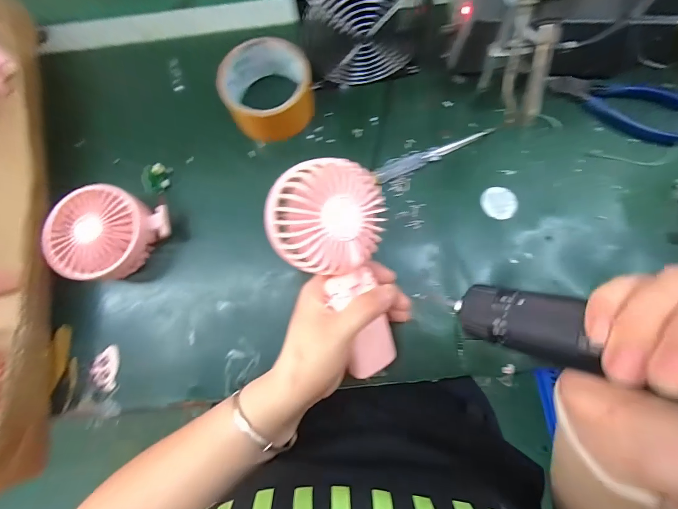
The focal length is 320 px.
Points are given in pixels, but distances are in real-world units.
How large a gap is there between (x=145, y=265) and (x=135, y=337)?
73 millimetres

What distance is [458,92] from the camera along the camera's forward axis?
357 mm

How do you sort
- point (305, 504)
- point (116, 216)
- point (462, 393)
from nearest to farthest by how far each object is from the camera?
1. point (305, 504)
2. point (116, 216)
3. point (462, 393)

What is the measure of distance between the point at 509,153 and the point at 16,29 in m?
0.524

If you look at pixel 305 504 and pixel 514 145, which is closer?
pixel 305 504

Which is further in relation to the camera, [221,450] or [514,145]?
[514,145]

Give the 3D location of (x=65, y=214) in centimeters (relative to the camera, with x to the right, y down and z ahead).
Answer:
(-25.9, -3.8, 30.7)

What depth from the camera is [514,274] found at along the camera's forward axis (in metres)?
0.321

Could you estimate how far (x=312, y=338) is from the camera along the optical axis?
0.816 ft

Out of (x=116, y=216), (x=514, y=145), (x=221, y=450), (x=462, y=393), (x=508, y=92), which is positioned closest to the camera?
(x=508, y=92)

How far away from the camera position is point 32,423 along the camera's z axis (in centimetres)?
28.8

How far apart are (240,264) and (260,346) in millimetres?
89

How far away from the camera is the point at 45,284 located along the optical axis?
1.030 feet

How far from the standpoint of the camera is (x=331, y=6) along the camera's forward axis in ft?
0.889

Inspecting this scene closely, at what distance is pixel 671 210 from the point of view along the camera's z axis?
0.323 m

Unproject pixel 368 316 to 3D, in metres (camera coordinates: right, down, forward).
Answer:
(0.023, 0.048, 0.250)

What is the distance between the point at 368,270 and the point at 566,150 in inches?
9.92

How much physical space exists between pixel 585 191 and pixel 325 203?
282mm

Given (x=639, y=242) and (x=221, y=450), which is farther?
(x=639, y=242)

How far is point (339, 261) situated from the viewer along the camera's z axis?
23.8 centimetres

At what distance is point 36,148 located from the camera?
0.324 meters

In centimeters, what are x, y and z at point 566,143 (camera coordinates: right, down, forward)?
(23.5, -11.5, 33.5)
